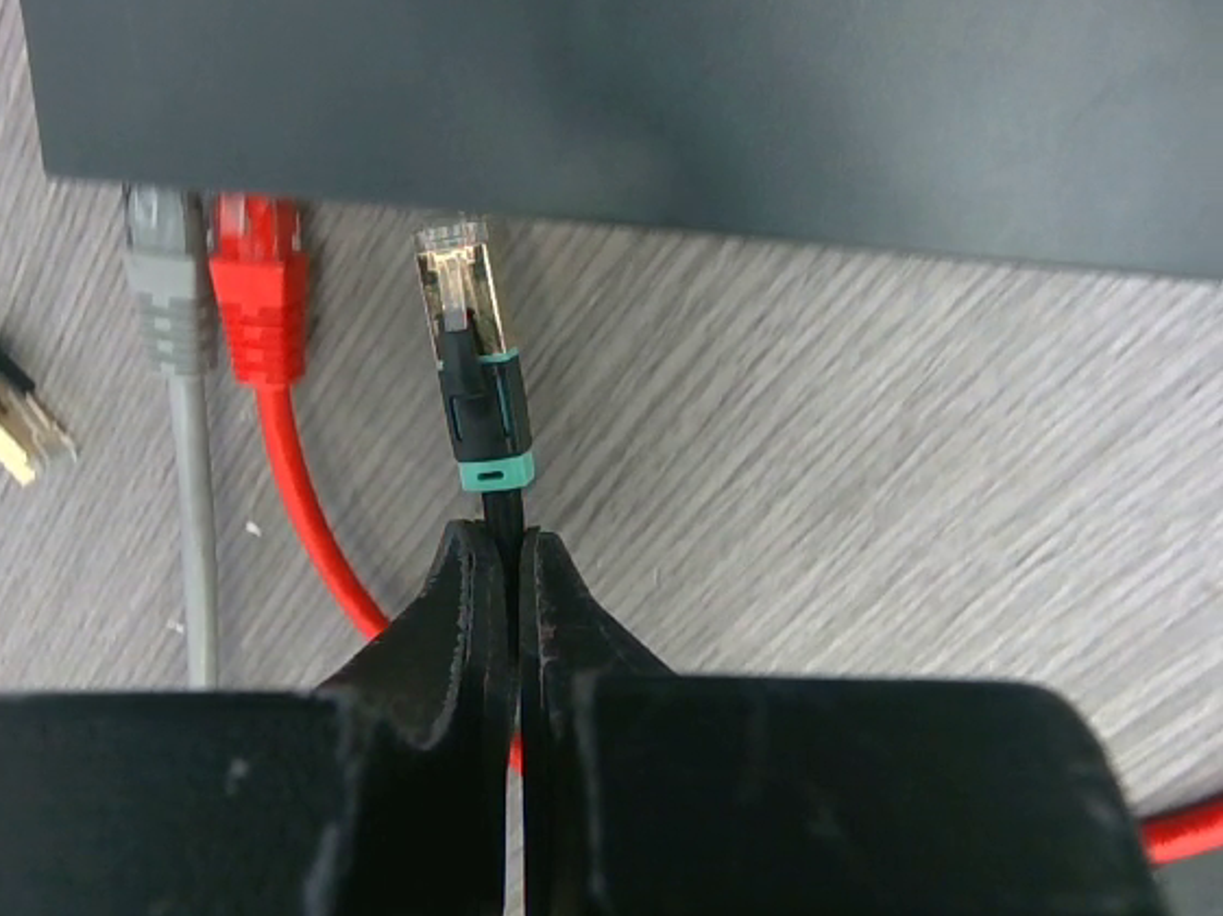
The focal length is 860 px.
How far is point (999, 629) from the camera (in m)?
0.147
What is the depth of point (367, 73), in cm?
11.3
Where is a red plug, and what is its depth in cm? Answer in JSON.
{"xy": [258, 262], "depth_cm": 13.3}
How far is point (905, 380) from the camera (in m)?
0.135
